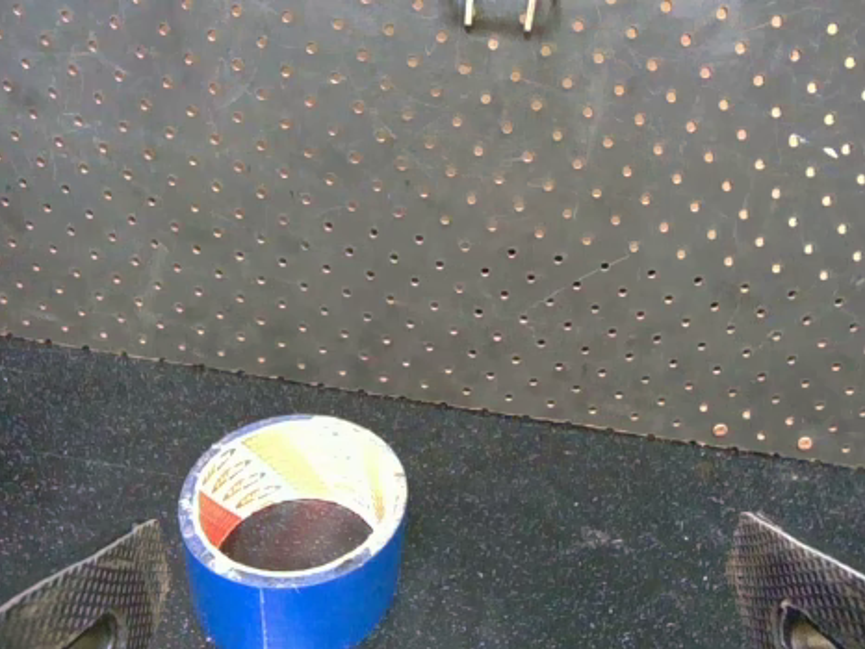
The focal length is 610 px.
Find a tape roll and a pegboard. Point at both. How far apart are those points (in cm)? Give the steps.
Tape roll: at (286, 618), depth: about 21.1 cm
Pegboard: at (658, 219), depth: about 31.9 cm
Difference across the image: about 23.1 cm
Depth difference = 31.9 - 21.1 = 10.8 cm
Straight-line distance = sqrt(difference across the image^2 + depth difference^2) = sqrt(23.1^2 + 10.8^2) = 25.5 cm
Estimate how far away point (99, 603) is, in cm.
7.8
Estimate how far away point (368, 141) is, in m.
0.318
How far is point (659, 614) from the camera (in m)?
0.266
